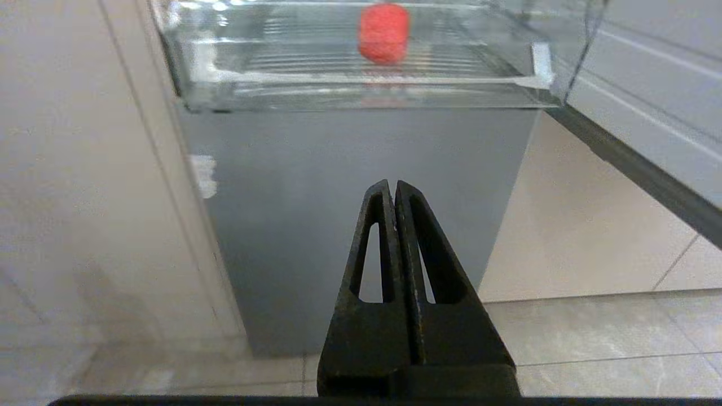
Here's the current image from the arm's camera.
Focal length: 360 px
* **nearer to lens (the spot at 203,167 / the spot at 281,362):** the spot at 203,167
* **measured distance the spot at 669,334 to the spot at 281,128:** 128.8 cm
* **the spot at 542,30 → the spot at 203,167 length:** 54.2 cm
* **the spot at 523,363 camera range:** 104.8 cm
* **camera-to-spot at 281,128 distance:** 59.2 cm
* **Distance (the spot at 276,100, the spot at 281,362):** 87.1 cm
